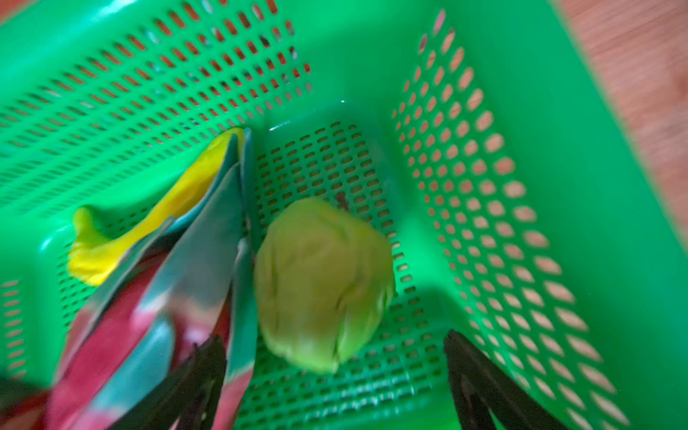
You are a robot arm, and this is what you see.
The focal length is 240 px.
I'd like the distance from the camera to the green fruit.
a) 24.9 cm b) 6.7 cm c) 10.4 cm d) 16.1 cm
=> c)
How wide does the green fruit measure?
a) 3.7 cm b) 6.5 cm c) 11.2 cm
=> b)
